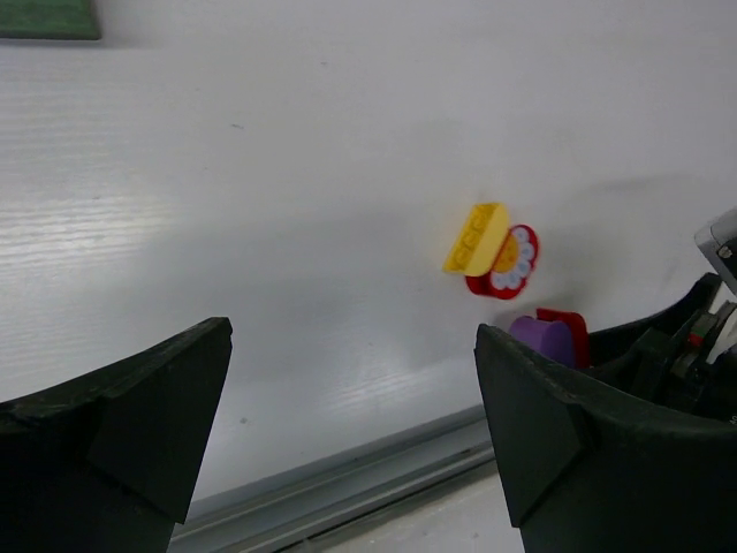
> depth of the spot at (627,453)
Report lengths in centimetres.
6.1
> From the camera, how far is the spot at (555,303)? Report lengths in centimetres.
42.1
> I need the actual distance from the spot at (647,30) to the spot at (555,303), not the on-screen one. Report lengths in centimetres.
29.3
> Could you estimate how far the spot at (473,319) is from the camera? Report lengths in centimetres.
38.2
> Check whether the distance from the camera to the spot at (158,424) exceeds 20 centimeters. True or false?
false
